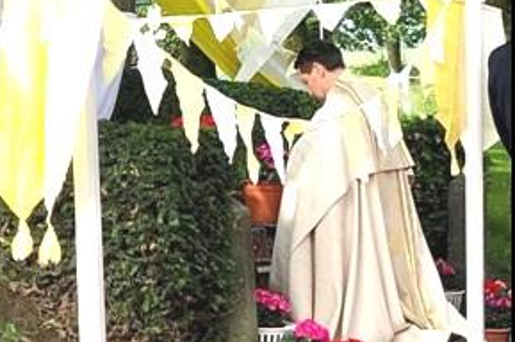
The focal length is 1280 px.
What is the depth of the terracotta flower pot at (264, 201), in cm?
806.2
